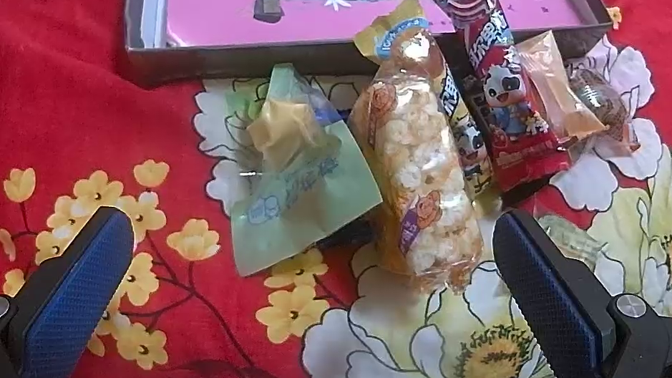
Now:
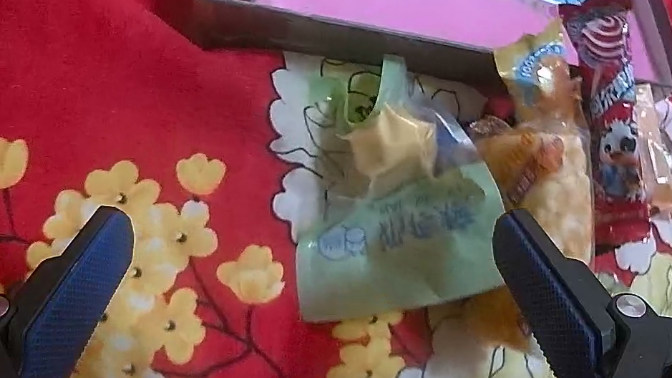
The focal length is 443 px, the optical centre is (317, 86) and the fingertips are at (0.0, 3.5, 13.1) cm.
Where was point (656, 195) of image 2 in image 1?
[569, 125]
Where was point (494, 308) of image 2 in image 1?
[386, 242]
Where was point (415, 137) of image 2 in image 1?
[291, 115]
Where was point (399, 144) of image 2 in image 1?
[278, 121]
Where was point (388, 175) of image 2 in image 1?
[278, 148]
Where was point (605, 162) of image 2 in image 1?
[495, 106]
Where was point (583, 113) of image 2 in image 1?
[448, 66]
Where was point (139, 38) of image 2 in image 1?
[98, 88]
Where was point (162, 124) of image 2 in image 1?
[120, 143]
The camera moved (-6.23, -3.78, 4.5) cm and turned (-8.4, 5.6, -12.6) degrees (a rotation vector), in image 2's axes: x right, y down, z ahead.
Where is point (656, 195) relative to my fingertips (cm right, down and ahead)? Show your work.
Same point in image 1: (569, 125)
Lens distortion: too large to triangulate
Estimated depth ≈ 16.1 cm
Right of the camera ≈ 16.3 cm
Down from the camera ≈ 5.2 cm
From the fingertips = (right, down, depth) − fingertips = (16.3, 5.2, 16.1) − (0.0, 3.5, 13.1) = (16.3, 1.7, 3.0) cm
Would closing now pinch that exact spot? no
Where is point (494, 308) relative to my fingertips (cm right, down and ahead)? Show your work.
Same point in image 1: (386, 242)
Lens distortion: too large to triangulate
Estimated depth ≈ 13.9 cm
Right of the camera ≈ 6.5 cm
Down from the camera ≈ 8.2 cm
From the fingertips = (right, down, depth) − fingertips = (6.5, 8.2, 13.9) − (0.0, 3.5, 13.1) = (6.5, 4.7, 0.8) cm
Would closing now pinch that exact spot? no
